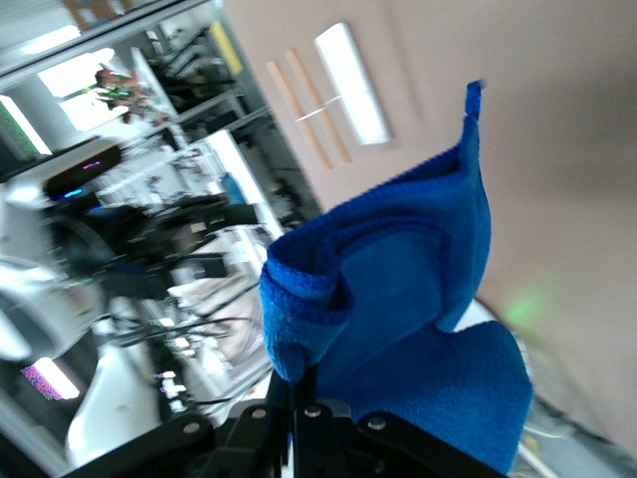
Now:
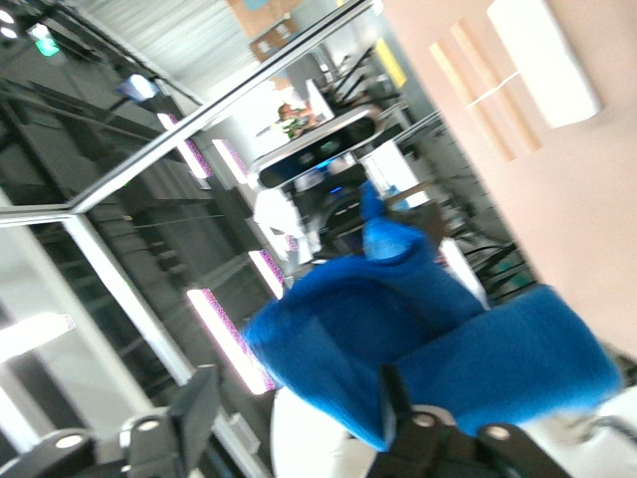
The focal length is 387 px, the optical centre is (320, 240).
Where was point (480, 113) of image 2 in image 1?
[306, 127]
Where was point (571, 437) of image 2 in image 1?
hidden
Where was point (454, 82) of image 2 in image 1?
[286, 95]
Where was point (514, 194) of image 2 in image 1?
[331, 195]
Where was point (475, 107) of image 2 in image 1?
[302, 122]
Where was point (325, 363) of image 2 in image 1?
moved
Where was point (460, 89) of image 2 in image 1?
[291, 103]
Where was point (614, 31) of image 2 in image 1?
[397, 89]
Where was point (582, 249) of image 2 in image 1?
hidden
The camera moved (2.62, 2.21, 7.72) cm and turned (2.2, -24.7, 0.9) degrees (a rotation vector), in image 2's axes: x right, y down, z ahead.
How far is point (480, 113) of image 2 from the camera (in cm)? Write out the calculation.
Match in image 1: (306, 127)
Lens distortion: small
With the camera's turn undone = (306, 127) rotated by (-2.2, 24.7, -0.9) degrees = (479, 134)
Disparity in y = 134 − 113 = 21 px
Pixels from centre = 134 − 240 = -106 px
Depth = (focal length × move down − pixels from centre × move ahead) / disparity = (387 × 2.21 − (-106) × 7.72) / 21 = (855.27 − (-818.32)) / 21 = 1673.59 / 21 = 79.7 cm
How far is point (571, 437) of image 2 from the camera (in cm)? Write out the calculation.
Match in image 1: hidden, so can't triangulate
Depth by eye ≈ 55.8 cm
